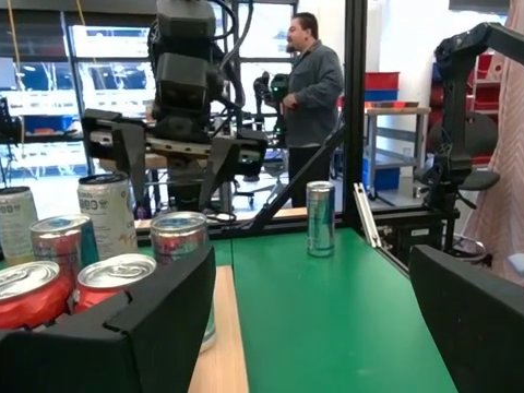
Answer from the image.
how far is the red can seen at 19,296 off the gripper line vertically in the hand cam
86 mm down.
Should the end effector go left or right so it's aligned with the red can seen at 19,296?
Left.
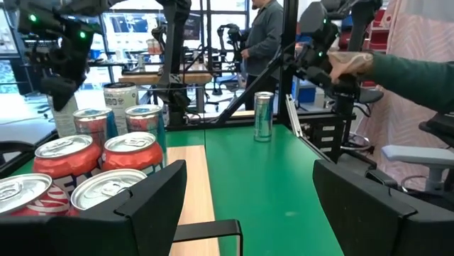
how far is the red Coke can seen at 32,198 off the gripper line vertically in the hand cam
49 mm down.
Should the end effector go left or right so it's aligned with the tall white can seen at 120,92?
Left.
